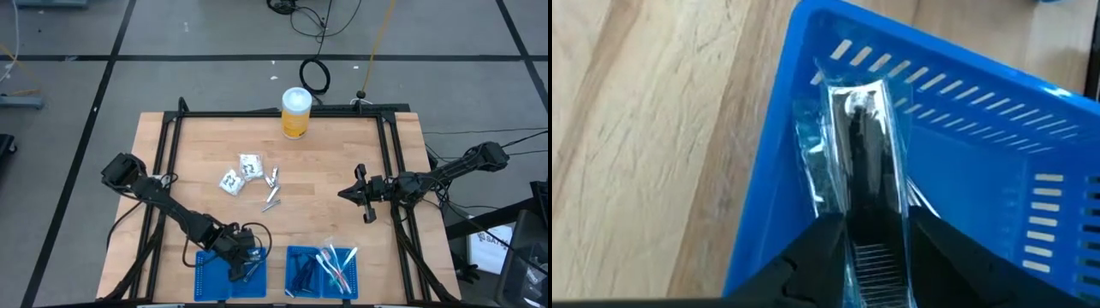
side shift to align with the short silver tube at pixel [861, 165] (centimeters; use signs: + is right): -0.4
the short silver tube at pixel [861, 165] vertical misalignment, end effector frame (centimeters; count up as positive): 1.7
